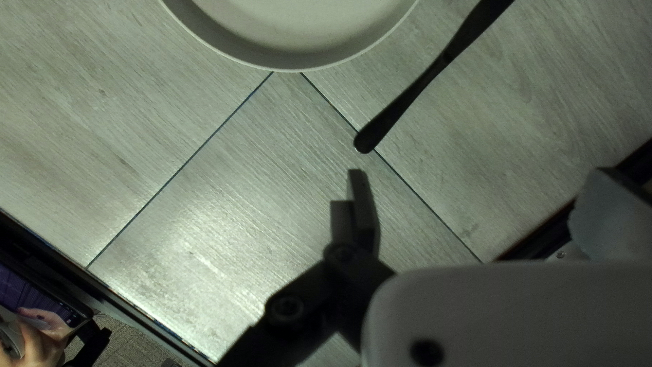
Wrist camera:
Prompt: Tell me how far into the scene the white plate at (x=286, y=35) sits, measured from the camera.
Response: Roughly 319 mm

